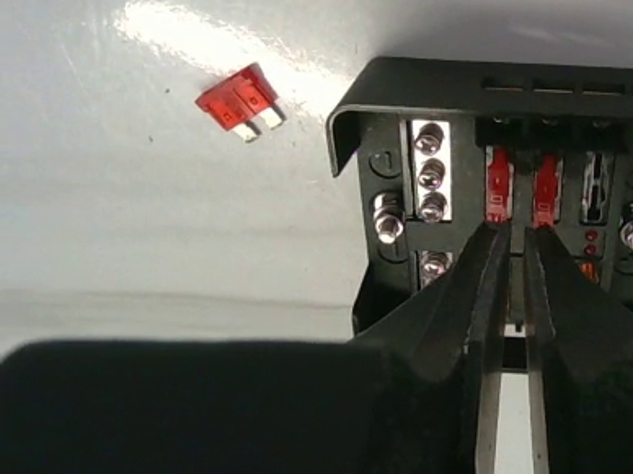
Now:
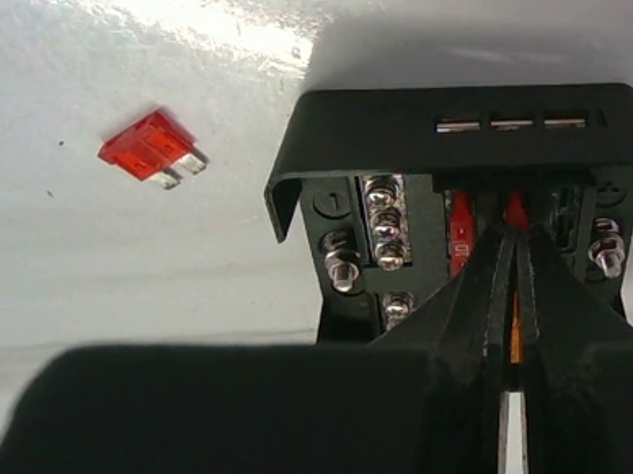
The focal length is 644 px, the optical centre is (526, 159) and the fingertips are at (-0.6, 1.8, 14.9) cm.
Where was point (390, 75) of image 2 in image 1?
[450, 47]
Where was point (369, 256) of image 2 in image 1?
[413, 210]
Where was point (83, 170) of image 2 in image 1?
[181, 117]
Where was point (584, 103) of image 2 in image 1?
[621, 79]
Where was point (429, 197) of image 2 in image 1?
[471, 150]
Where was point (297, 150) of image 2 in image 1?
[360, 90]
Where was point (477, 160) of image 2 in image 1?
[518, 108]
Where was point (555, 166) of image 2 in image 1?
[590, 123]
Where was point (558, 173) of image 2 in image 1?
[593, 136]
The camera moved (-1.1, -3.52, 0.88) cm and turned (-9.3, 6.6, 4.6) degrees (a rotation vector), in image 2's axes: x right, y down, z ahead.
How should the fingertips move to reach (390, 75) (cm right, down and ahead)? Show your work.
Match in image 1: (450, 47)
Lens distortion: small
With the camera's turn undone = (450, 47) rotated by (9.3, -6.6, -4.6) degrees = (355, -58)
Parallax in y = -58 − 75 = -133 px
Pixels from centre = -58 − 159 = -217 px
Depth = (focal length × move down − pixels from centre × move ahead) / parallax = (644 × (-3.52) − (-217) × 0.88) / (-133) = (-2266.88 − (-190.96)) / (-133) = -2075.92 / (-133) = 15.6 cm
Right of the camera = (x − centre x) × depth / focal length = (390 − 526) × 15.6 / 644 = -3.3 cm
Down from the camera = (y − centre y) × depth / focal length = (75 − 159) × 15.6 / 644 = -2.0 cm
Offset = (right, down, depth) − fingertips = (-3.3, -2.0, 15.6) − (-0.6, 1.8, 14.9) = (-2.7, -3.8, 0.7) cm
Between the fingers? no
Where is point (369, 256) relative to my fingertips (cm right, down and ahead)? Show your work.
Match in image 1: (413, 210)
Lens distortion: small
With the camera's turn undone = (413, 210) rotated by (9.3, -6.6, -4.6) degrees = (335, 117)
Parallax in y = 117 − 256 = -139 px
Pixels from centre = 117 − 159 = -42 px
Depth = (focal length × move down − pixels from centre × move ahead) / parallax = (644 × (-3.52) − (-42) × 0.88) / (-139) = (-2266.88 − (-36.96)) / (-139) = -2229.92 / (-139) = 16.0 cm
Right of the camera = (x − centre x) × depth / focal length = (369 − 526) × 16.0 / 644 = -3.9 cm
Down from the camera = (y − centre y) × depth / focal length = (256 − 159) × 16.0 / 644 = 2.4 cm
Offset = (right, down, depth) − fingertips = (-3.9, 2.4, 16.0) − (-0.6, 1.8, 14.9) = (-3.3, 0.6, 1.1) cm
Between the fingers? maybe
